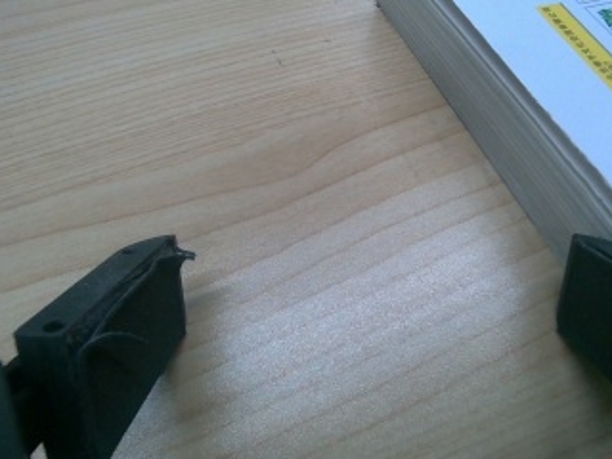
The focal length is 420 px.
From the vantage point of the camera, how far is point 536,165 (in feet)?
0.324

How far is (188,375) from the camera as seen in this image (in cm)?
9.6

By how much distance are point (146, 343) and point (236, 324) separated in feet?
0.100

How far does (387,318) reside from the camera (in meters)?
0.099

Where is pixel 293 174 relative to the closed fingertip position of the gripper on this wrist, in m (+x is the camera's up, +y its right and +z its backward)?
(0.022, -0.019, -0.006)

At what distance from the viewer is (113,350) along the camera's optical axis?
0.065m

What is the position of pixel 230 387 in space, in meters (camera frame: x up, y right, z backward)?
(-0.036, -0.017, -0.094)

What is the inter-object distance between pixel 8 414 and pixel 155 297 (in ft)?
0.092

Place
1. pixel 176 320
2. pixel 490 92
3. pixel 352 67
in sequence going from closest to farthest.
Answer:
pixel 176 320 < pixel 490 92 < pixel 352 67

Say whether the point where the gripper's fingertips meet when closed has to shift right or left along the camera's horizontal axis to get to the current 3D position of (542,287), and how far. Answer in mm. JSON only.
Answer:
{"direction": "right", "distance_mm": 43}

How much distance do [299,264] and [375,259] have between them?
0.77 inches

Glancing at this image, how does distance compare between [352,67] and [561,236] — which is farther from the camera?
[352,67]

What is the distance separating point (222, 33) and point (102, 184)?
6.8 cm

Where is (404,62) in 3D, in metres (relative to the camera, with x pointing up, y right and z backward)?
(0.056, 0.033, -0.136)

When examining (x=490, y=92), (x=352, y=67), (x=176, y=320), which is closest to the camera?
(x=176, y=320)

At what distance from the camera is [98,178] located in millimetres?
121

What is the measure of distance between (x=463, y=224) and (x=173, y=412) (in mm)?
84

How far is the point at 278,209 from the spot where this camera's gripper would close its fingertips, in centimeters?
2.6

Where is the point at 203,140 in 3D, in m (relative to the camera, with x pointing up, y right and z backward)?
(0.027, -0.031, -0.125)

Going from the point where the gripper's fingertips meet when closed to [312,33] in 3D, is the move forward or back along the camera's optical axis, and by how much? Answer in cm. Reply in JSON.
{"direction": "forward", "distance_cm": 3.2}

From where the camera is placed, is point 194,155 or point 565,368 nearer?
point 565,368

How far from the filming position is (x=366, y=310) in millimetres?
100

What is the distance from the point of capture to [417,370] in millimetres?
93

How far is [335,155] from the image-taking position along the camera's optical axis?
0.120 m

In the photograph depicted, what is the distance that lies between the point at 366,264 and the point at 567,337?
49 mm

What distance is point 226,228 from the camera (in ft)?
0.367
